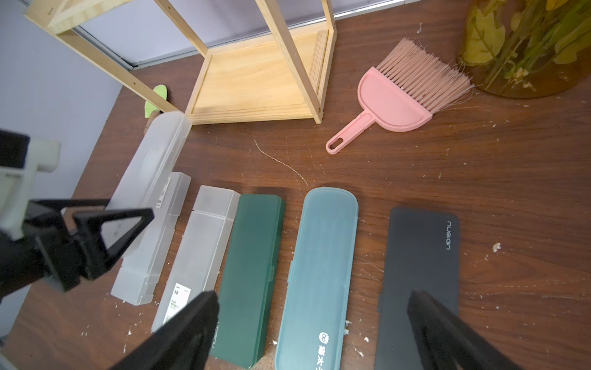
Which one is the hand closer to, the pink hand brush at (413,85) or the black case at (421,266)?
the black case
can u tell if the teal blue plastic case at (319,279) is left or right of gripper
right
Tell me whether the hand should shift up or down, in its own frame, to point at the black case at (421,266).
down
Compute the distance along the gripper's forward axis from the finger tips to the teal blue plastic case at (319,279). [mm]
approximately 118 mm
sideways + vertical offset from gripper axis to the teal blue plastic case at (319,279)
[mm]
19 mm right and 123 mm down
